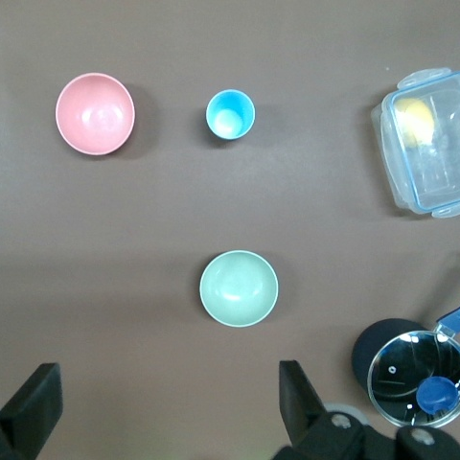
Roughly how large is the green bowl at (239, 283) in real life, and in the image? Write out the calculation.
Real size ≈ 13.6 cm
Edge pixels: (211, 316), (266, 262)
Size in the image = √((266 − 211)² + (316 − 262)²) = 77 px
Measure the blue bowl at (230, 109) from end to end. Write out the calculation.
Real size ≈ 8.4 cm
Edge pixels: (230, 89), (230, 139)
Size in the image = 139 − 89 = 50 px
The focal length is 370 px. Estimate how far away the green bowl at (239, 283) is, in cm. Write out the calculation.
Distance from the camera = focal length × real size / size in the image = 370 × 13.6 / 77 = 65.4 cm
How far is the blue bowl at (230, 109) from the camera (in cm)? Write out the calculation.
Distance from the camera = focal length × real size / size in the image = 370 × 8.4 / 50 = 62.2 cm
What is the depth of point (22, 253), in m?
0.699
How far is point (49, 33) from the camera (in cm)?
65.8
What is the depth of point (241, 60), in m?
0.648
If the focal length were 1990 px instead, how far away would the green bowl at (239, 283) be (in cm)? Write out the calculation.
Distance from the camera = focal length × real size / size in the image = 1990 × 13.6 / 77 = 351.5 cm
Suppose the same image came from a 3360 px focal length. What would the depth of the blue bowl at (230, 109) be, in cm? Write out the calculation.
Distance from the camera = focal length × real size / size in the image = 3360 × 8.4 / 50 = 564.5 cm
